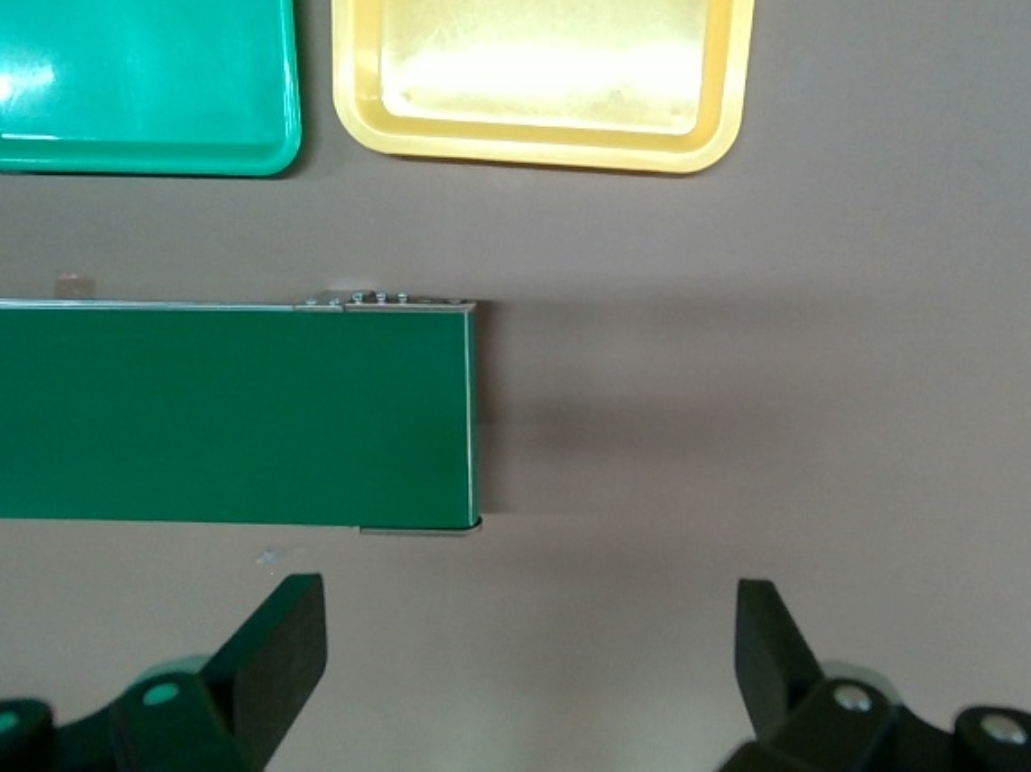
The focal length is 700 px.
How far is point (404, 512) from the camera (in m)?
0.47
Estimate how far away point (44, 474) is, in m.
0.47
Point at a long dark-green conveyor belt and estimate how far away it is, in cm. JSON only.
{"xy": [236, 411], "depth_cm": 46.0}
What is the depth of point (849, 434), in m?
0.53
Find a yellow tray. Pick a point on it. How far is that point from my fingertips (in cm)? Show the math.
Where the fingertips would meet: at (537, 595), depth ≈ 16.4 cm
Yellow tray: at (543, 31), depth ≈ 46.6 cm
Ahead = object depth - fingertip depth = 46.6 - 16.4 = 30.2 cm
Right of the fingertips ≈ -1.6 cm
Down from the fingertips ≈ -26.7 cm
Distance = sqrt(ahead^2 + right^2 + down^2) = sqrt(30.2^2 + (-1.6)^2 + (-26.7)^2) = 40.3 cm
